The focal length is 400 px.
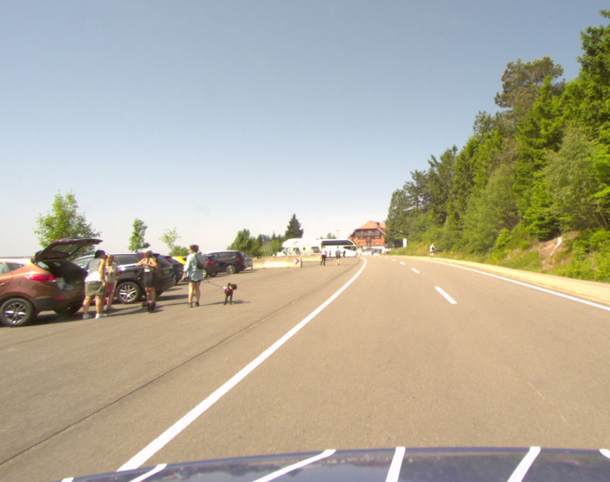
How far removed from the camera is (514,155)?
34765 millimetres

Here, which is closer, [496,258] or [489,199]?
[496,258]

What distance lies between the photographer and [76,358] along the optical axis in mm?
7664

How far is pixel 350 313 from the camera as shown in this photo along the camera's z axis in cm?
986

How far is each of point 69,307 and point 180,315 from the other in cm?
242

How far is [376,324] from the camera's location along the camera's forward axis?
8.28 meters

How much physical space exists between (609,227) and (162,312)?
19.4 meters

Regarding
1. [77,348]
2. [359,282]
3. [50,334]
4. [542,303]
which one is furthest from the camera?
[359,282]

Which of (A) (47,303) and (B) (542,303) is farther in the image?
(A) (47,303)

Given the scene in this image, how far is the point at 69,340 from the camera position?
9.33 metres

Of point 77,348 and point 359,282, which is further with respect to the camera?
point 359,282

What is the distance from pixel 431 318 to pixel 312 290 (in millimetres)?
7752

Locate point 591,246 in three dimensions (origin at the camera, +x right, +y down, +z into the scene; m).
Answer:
(13.97, 0.26, 16.69)

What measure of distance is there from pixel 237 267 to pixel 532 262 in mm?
19648

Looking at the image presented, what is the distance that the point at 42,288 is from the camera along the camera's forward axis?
1101 cm

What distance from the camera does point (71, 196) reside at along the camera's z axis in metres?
23.4

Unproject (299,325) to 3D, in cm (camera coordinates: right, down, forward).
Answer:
(0, 181, 879)

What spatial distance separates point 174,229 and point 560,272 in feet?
104

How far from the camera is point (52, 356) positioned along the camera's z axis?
7.97 meters

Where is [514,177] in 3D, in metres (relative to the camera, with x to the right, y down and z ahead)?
(18.40, -5.66, 31.66)

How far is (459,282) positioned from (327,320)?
9.19 m

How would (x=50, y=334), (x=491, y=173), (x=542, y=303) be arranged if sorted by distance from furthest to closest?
(x=491, y=173) > (x=50, y=334) > (x=542, y=303)

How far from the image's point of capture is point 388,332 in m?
7.42
